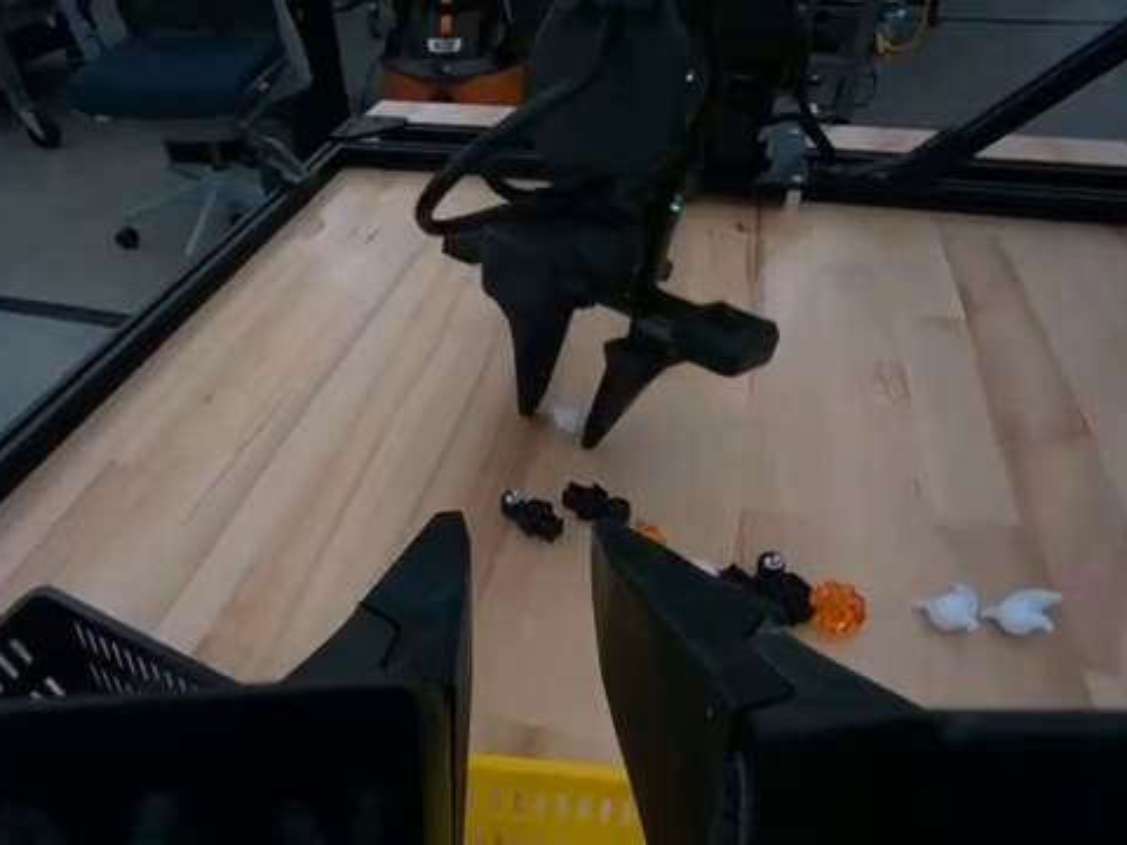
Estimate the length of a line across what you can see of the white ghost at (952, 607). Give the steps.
Real span ≈ 2.5 cm
Edges: (916, 607), (977, 607)
Span in pixels = 977 - 916 = 61 px
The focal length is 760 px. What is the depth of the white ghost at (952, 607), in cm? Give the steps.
Distance = focal length × real span / span in pixels = 760 × 2.5 / 61 = 31.1 cm
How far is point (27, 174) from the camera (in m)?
3.19
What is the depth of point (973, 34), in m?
3.82
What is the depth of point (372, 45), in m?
3.52
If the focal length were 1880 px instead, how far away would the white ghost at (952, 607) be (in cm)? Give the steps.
Distance = focal length × real span / span in pixels = 1880 × 2.5 / 61 = 77.0 cm
